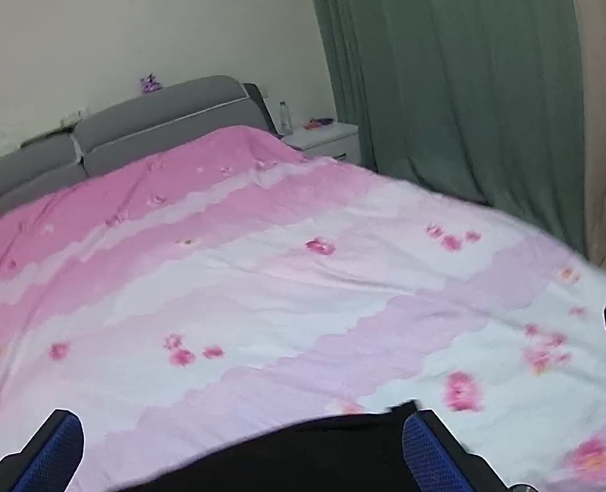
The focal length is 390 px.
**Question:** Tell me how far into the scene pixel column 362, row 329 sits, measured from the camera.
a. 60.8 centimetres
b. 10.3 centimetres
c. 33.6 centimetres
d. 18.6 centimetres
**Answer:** a.

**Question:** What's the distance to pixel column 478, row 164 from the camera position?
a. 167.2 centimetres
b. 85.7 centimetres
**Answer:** a.

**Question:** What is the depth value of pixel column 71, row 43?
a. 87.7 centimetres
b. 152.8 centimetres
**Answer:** b.

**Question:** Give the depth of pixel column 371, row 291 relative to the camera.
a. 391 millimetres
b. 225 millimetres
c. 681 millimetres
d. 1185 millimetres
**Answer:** c.

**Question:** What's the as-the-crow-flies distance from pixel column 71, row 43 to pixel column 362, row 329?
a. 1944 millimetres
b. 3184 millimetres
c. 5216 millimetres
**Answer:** a.

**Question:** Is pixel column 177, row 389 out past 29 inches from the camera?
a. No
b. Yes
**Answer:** a.

